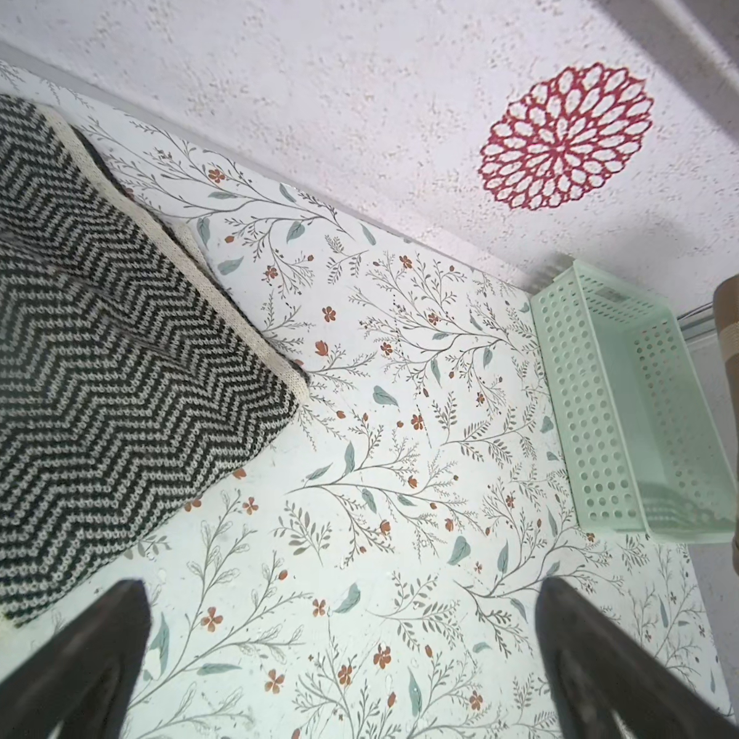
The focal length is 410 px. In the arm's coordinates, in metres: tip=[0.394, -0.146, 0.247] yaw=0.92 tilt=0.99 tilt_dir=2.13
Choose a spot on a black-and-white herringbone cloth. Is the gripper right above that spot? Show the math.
Black-and-white herringbone cloth: pixel (69, 383)
Going straight down, the gripper lands at: (185, 581)
Error right in the image ≈ -0.092 m
Error up in the image ≈ 0.108 m
Image right, in the arm's axes = (cos(yaw), sin(yaw)) = (cos(0.92), sin(0.92)) = (0.606, 0.796)
Image up, in the arm's axes = (-sin(yaw), cos(yaw)) = (-0.796, 0.606)
Move = error right × image right + error up × image up = -0.092 × (0.606, 0.796) + 0.108 × (-0.796, 0.606) = (-0.142, -0.008) m
Goal = tip + move = (0.394, -0.146) + (-0.142, -0.008) = (0.252, -0.154) m
Distance to move = √((-0.142)² + (-0.008)²) = 0.142 m
Lined up (within 0.02 m)? 0.142 ≥ 0.02, so no
